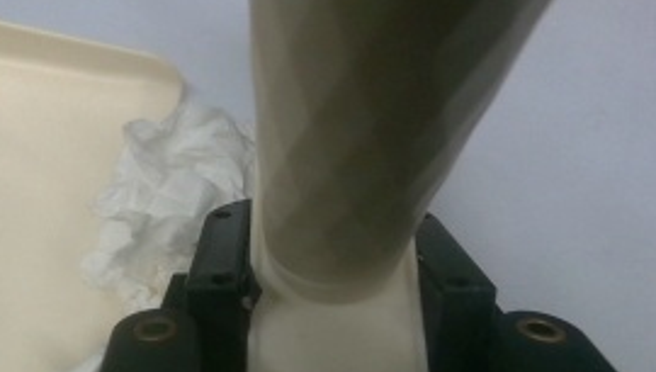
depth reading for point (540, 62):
229 mm
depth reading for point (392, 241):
71 mm
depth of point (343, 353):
76 mm
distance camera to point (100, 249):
163 mm
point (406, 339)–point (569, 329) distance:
22 mm
